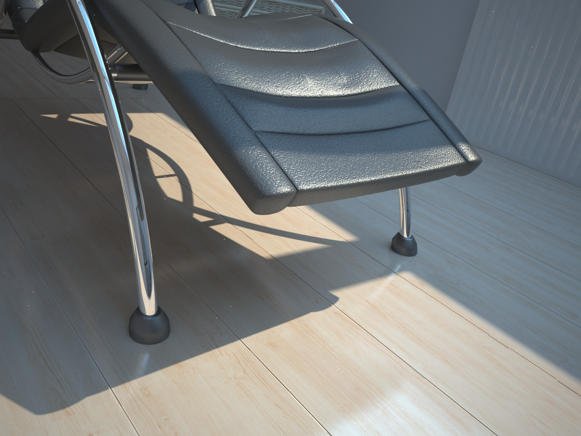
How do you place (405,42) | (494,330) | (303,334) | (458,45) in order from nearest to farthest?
(303,334)
(494,330)
(458,45)
(405,42)

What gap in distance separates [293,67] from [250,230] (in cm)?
48

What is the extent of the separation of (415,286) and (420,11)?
217 centimetres

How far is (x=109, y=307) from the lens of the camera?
0.98 m

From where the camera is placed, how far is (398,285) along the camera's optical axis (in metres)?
1.23

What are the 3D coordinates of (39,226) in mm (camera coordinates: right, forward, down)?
(-600, 1202, 20)

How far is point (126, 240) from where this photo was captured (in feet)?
3.96

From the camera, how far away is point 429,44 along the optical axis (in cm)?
287

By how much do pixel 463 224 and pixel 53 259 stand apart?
1.22 m

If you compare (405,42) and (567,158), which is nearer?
(567,158)

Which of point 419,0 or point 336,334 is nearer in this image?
point 336,334

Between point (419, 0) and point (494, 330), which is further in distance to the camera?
point (419, 0)

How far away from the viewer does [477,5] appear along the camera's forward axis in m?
2.62

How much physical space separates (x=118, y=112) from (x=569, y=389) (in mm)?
1007

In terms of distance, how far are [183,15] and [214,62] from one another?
0.18 metres

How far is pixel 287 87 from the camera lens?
101 centimetres

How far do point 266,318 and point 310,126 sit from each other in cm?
40

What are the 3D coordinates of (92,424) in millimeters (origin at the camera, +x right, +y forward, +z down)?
(-290, 737, 303)

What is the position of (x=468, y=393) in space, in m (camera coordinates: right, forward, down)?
(0.33, 0.93, 0.32)

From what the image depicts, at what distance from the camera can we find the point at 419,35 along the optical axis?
2.91 meters

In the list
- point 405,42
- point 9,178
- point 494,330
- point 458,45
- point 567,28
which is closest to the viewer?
point 494,330

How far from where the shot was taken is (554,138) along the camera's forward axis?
2.31 m

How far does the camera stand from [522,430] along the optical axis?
34.3 inches
